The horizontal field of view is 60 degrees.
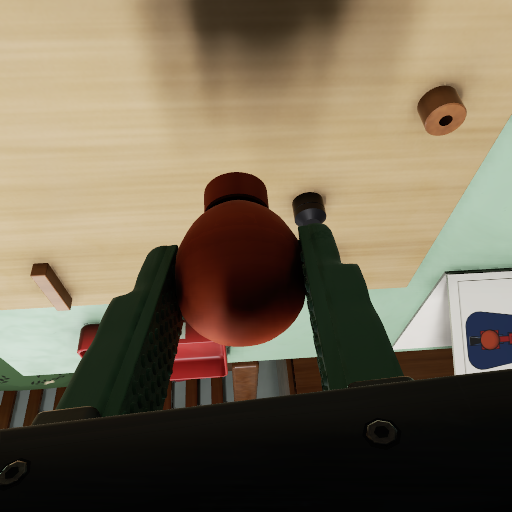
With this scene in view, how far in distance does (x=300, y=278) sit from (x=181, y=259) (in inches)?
1.42

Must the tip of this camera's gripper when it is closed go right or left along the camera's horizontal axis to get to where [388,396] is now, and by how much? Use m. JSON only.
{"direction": "right", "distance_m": 0.023}

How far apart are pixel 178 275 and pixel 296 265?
0.116 feet

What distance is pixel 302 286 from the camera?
0.131 meters

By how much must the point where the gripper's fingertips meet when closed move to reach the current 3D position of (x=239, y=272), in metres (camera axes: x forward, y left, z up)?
(-0.032, 0.000, -0.003)

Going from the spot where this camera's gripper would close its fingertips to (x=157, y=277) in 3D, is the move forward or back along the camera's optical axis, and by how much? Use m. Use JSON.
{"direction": "back", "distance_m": 0.022}

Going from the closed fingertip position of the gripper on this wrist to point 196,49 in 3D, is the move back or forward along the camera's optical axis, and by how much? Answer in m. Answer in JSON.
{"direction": "forward", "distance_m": 0.059}

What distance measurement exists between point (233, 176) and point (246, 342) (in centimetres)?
5.7

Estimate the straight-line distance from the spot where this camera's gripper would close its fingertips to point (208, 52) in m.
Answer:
0.118

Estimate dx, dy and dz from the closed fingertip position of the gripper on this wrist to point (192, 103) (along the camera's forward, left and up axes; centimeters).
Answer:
(8.4, 2.9, 8.3)

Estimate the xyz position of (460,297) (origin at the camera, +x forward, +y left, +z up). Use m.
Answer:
(0.418, -0.194, -0.039)

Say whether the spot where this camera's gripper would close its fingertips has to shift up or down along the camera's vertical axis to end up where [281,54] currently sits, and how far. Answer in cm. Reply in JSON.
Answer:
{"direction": "up", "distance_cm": 10.1}

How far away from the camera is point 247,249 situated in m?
0.123

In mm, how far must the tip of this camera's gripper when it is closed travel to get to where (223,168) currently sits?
138

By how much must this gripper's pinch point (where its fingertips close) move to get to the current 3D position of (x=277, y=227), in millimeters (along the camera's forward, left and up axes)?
(-21, -11, 10)

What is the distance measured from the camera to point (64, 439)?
0.065 meters

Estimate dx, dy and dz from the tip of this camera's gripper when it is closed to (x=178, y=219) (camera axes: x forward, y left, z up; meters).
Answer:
(0.164, 0.051, 0.028)

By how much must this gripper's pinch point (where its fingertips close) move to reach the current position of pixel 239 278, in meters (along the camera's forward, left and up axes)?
(-0.033, 0.000, -0.005)

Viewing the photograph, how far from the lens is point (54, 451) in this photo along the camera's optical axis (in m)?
0.063

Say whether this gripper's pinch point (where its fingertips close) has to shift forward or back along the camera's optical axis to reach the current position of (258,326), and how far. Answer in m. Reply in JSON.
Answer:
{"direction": "back", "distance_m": 0.027}
